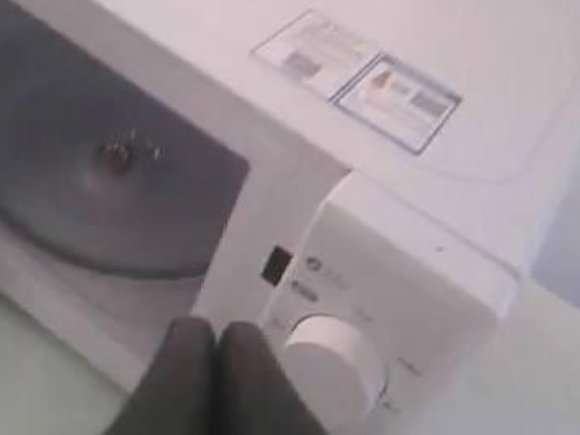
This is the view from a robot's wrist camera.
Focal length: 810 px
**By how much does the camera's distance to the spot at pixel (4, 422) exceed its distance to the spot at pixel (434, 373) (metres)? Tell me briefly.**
0.149 meters behind.

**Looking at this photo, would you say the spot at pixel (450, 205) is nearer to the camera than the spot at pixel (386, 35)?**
Yes.

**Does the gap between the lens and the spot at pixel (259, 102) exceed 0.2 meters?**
Yes.

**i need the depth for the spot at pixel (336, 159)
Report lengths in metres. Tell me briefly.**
Roughly 0.341 meters from the viewpoint.

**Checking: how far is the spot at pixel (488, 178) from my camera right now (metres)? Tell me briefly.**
Its depth is about 0.367 meters.

